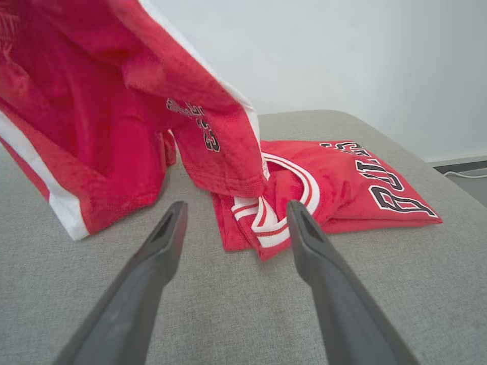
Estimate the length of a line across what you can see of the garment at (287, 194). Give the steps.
True size ≈ 20.2 cm
Edges: (215, 210), (397, 172)
Apparent size = √((397 - 215)² + (210 - 172)²) = 186 px
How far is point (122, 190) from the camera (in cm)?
23.3
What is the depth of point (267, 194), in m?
0.227
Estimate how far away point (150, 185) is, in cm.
25.1
